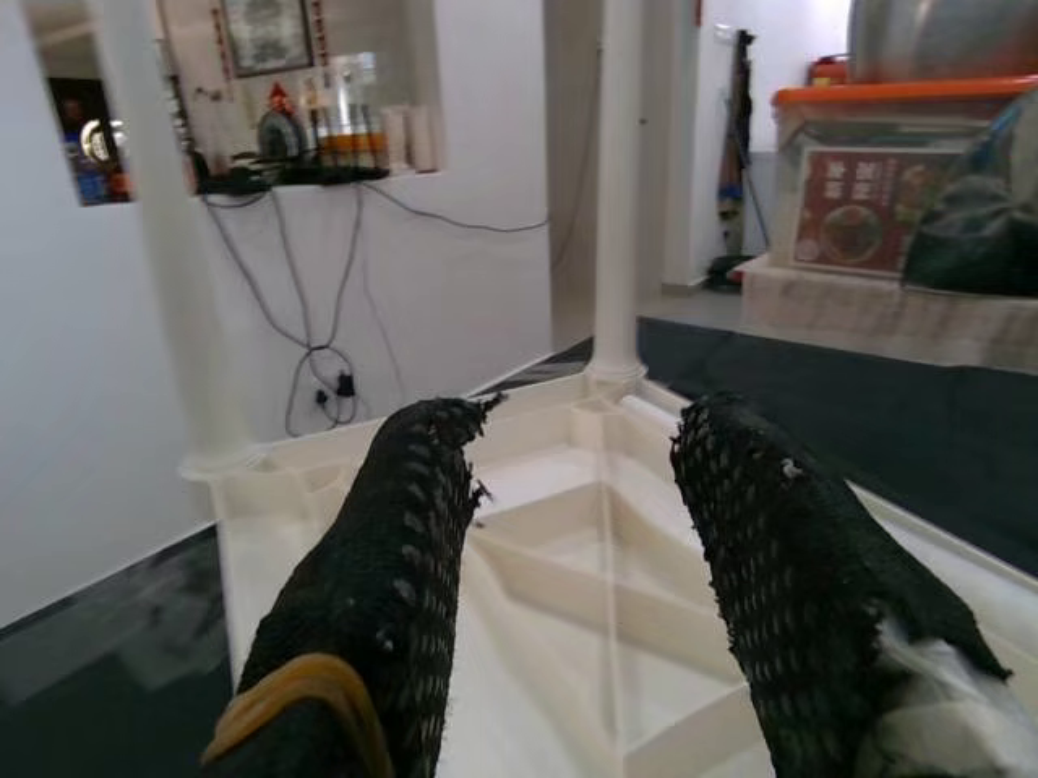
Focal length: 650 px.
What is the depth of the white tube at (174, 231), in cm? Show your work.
Physical span ≈ 3.4 cm
Edge pixels: (144, 238), (200, 227)
Apparent span = √((200 − 144)² + (238 − 227)²) = 57 px
Distance from the camera = focal length × physical span / apparent span = 650 × 3.4 / 57 = 38.8 cm
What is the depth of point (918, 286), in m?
0.911
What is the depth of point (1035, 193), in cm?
85.5
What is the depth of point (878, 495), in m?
0.424
